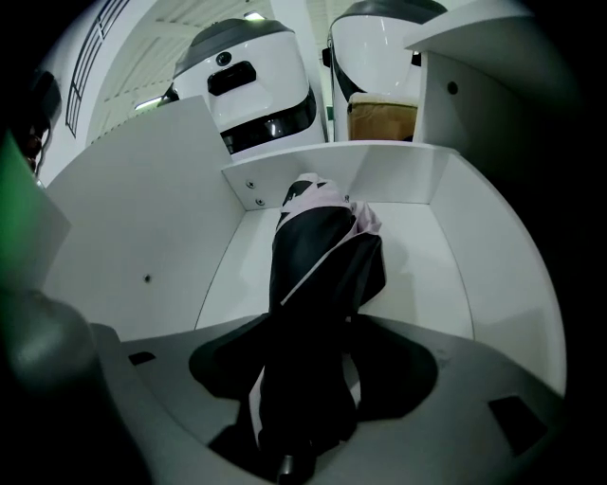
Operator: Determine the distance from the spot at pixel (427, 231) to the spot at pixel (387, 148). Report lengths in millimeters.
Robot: 107
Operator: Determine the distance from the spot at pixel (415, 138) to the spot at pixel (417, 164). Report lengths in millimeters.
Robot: 40
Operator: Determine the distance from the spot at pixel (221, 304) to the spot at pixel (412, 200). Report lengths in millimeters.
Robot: 284
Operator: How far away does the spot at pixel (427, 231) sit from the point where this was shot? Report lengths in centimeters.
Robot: 13.9
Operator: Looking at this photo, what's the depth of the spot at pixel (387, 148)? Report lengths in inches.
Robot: 5.2
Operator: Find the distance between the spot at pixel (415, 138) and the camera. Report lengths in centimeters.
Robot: 13.4
